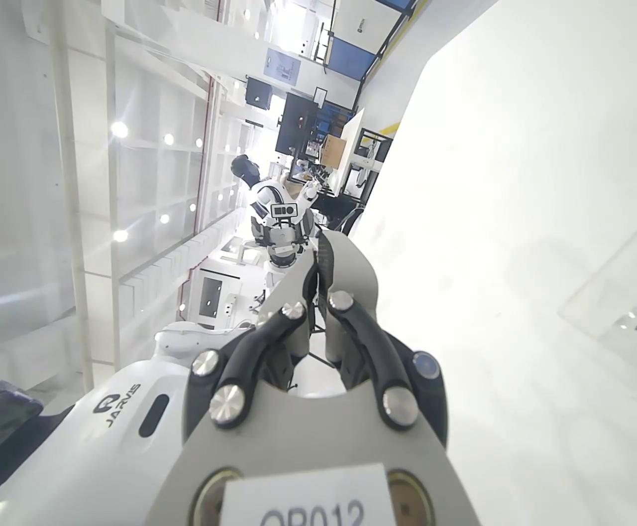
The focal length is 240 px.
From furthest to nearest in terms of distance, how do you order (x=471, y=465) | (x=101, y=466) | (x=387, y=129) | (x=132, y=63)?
1. (x=132, y=63)
2. (x=387, y=129)
3. (x=101, y=466)
4. (x=471, y=465)

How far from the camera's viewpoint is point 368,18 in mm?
3042

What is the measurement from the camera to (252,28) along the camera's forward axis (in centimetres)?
494.0

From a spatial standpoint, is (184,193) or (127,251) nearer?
(127,251)

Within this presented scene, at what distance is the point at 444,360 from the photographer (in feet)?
0.900

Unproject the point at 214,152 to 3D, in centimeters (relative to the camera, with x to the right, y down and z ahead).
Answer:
(-270.9, -247.2, 556.4)

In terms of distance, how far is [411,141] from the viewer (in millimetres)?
536

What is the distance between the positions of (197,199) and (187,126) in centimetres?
167.7

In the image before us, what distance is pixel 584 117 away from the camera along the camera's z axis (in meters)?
0.199

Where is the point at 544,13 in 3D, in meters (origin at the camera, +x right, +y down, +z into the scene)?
(0.262, -0.282, 0.263)

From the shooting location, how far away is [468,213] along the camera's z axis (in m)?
0.304

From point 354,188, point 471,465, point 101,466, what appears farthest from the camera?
point 354,188

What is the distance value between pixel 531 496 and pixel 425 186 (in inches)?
15.90

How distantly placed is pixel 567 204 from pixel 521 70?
203mm

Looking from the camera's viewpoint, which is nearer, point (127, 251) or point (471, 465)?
point (471, 465)

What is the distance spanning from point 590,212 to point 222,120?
269.18 inches

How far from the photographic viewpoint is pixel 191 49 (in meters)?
3.702

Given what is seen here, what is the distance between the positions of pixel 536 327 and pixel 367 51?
4.853 metres

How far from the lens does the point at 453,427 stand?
23.9 centimetres

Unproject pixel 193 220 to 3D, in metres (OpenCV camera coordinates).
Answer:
(-3.403, -0.790, 5.851)

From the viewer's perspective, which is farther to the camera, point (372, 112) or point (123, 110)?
point (123, 110)

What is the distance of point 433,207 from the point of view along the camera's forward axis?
38.5 cm

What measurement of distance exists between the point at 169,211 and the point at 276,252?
19.189 feet
